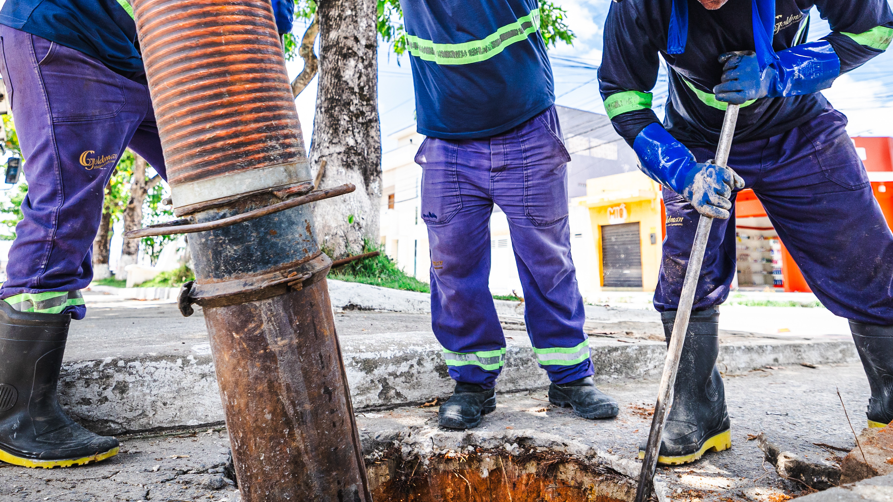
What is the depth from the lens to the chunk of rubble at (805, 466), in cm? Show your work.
Edges: (758, 445), (840, 480)
Real size across the line of sight ~ 25.9 cm
Size in the image = sqrt((840 - 758)**2 + (480 - 445)**2) = 89 px
Focal length ~ 670 px
Depth = focal length * real size / size in the image = 670 * 25.9 / 89 = 195.0 cm
